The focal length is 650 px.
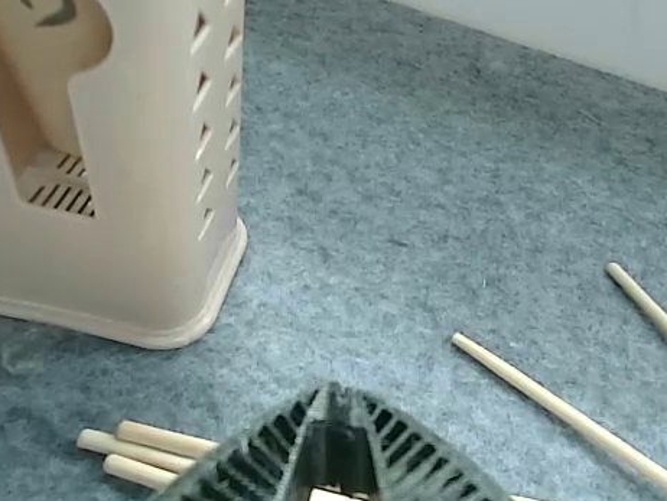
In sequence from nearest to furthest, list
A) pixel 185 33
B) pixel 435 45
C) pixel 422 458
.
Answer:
pixel 422 458 < pixel 185 33 < pixel 435 45

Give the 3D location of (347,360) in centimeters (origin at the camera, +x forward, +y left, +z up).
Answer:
(23.3, -0.5, -3.9)

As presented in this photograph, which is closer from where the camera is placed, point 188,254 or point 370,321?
point 188,254

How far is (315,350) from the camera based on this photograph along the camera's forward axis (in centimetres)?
23.4

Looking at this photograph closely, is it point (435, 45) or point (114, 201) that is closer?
point (114, 201)

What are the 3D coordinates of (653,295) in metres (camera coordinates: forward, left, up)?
(0.276, -0.140, -0.019)

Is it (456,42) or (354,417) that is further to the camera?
(456,42)

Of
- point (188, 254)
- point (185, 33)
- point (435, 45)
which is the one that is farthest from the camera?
point (435, 45)

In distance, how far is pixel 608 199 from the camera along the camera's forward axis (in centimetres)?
31.8

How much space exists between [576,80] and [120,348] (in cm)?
31.3

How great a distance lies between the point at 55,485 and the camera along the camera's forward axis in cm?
19.1

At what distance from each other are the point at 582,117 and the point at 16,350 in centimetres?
30.8

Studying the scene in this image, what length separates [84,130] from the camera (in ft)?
0.555

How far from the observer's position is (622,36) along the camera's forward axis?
1.307ft

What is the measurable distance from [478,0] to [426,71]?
79mm

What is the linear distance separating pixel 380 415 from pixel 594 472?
0.131 metres

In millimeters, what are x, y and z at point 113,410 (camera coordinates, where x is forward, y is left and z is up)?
(210, 69, -51)

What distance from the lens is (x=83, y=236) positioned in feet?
0.650

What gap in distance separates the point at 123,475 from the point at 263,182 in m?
0.144

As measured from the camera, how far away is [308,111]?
33.8cm

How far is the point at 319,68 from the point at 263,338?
188 mm

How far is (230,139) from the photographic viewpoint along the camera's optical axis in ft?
0.701

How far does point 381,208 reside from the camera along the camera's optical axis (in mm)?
293
